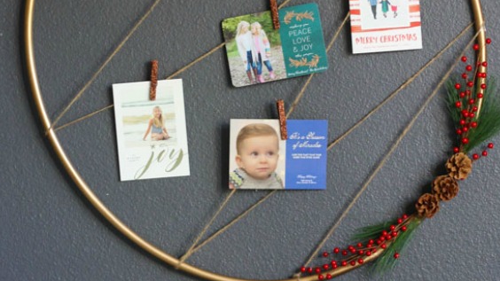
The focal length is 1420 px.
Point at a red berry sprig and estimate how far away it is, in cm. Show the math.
Location: (358, 251)
Endpoints: (303, 274), (411, 220)
Size in the image = √((411 - 303)² + (274 - 220)²) = 121 px
Physical size ≈ 22.0 cm
Distance from the camera = focal length · physical size / size in the image = 1420 · 22.0 / 121 = 258.2 cm
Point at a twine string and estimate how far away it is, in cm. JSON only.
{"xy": [283, 3], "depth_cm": 260.7}
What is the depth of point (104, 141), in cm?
261.8
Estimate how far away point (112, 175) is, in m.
2.618
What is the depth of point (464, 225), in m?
2.598
